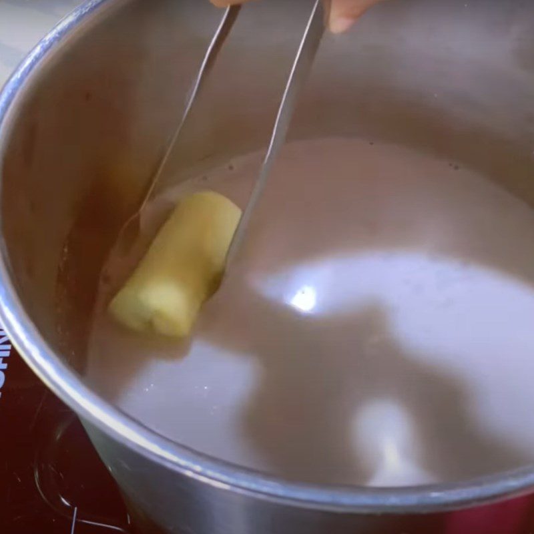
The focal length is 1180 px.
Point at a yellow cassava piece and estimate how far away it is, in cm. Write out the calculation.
Pixel: (179, 267)
Edge pixels: (137, 330), (224, 197)
Size in pixels = √((224 - 137)² + (330 - 197)²) = 159 px
Actual size ≈ 6.5 cm
Distance = focal length · actual size / size in pixels = 1180 · 6.5 / 159 = 48.2 cm
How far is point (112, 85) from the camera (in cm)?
48.0
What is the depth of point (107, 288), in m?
0.507
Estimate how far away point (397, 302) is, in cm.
50.4
